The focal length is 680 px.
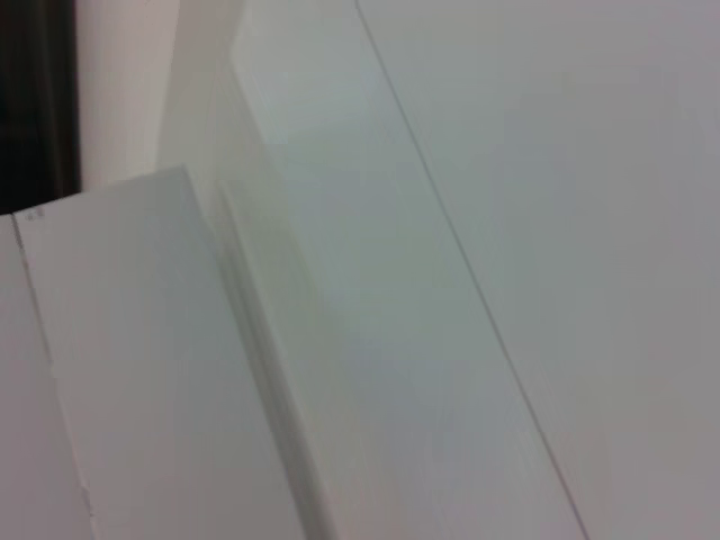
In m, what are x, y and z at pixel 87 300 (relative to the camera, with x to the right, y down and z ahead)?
(-0.570, 0.058, 1.394)

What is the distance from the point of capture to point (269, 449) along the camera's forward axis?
133.5 centimetres

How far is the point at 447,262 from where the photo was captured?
0.707 meters

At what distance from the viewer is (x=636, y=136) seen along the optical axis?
0.477 m

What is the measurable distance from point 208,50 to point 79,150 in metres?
2.097

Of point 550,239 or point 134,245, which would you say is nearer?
point 550,239

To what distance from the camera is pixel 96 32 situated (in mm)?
2159

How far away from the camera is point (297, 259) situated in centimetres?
107.5

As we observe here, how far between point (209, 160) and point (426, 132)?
0.806 metres

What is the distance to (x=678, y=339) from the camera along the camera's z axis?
1.585ft

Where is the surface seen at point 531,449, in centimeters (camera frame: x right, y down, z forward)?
(15.6, 16.9, 65.3)

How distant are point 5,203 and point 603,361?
3831mm

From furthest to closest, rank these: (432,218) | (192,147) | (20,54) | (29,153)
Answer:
(29,153), (20,54), (192,147), (432,218)

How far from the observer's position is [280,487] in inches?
52.00

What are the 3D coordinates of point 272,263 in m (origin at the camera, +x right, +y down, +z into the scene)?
(-0.167, -0.015, 1.192)

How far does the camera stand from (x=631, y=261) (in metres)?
0.504

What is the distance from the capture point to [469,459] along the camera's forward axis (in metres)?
0.751

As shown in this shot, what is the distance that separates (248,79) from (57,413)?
0.766m

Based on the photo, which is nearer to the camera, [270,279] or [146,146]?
[270,279]

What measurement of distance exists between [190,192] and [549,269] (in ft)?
3.362

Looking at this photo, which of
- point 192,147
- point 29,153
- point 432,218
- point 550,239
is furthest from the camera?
point 29,153

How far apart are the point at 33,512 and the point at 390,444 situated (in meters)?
0.786

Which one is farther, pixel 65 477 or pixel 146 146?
pixel 146 146
